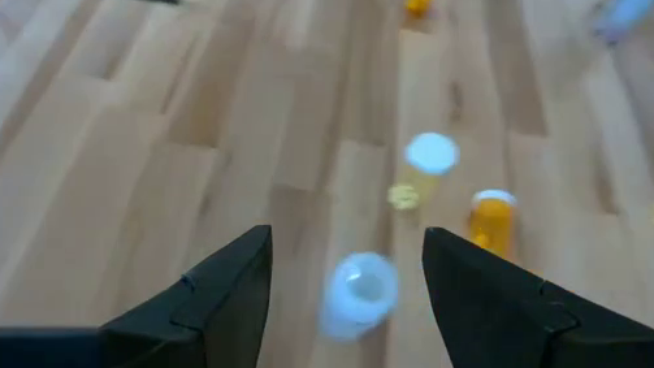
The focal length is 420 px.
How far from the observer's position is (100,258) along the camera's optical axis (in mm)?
252

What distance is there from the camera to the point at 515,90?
383 mm

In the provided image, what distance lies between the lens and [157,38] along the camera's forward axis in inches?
13.60

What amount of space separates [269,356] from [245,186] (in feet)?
0.366

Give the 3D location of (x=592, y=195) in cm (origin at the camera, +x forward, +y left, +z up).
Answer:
(33.6, -21.0, -0.9)

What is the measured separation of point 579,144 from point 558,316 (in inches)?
13.84

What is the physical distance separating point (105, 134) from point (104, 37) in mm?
100

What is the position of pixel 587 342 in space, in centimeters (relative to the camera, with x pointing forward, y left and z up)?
(5.6, -3.4, -2.1)

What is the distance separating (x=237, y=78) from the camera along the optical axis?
0.337m

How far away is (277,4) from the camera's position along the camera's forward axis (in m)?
0.391

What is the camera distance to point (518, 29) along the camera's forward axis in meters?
0.430

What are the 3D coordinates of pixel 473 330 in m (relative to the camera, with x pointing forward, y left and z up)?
(0.082, -0.028, -0.028)

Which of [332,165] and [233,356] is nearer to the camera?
[233,356]

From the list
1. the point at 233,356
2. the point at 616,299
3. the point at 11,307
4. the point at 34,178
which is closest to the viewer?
the point at 233,356

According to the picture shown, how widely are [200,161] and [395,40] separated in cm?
21.5

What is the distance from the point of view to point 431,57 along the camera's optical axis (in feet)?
1.268

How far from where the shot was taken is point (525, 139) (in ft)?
1.162

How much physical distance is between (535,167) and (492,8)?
0.653ft

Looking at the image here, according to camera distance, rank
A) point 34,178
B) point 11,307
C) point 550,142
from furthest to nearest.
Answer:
point 550,142, point 34,178, point 11,307

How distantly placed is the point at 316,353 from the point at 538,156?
0.783 feet

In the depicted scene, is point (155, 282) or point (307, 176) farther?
point (307, 176)

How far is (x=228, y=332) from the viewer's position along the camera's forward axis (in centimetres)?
6.6

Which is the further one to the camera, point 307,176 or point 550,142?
point 550,142
